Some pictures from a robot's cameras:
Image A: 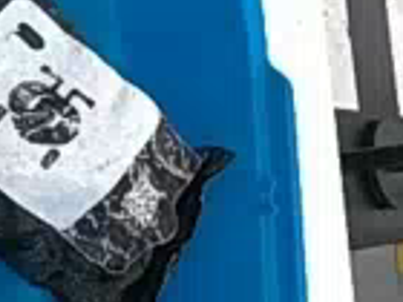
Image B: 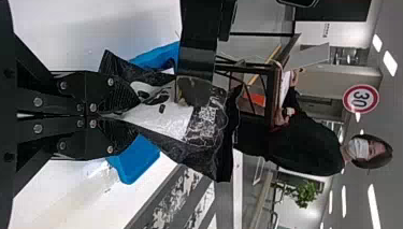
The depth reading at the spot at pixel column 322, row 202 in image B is 7758 mm.
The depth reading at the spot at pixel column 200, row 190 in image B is 3030 mm.
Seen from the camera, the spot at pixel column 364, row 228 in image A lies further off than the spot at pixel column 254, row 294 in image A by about 1916 mm.
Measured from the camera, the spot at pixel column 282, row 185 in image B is 8308 mm away.
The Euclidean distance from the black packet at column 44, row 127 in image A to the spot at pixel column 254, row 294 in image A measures 103 mm.
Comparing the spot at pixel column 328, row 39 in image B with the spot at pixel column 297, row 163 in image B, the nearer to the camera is the spot at pixel column 297, row 163 in image B.
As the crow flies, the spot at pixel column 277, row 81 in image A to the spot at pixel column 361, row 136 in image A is 2005 mm.
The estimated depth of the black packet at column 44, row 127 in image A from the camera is 198 mm.
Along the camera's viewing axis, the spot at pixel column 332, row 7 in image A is 2154 mm out.
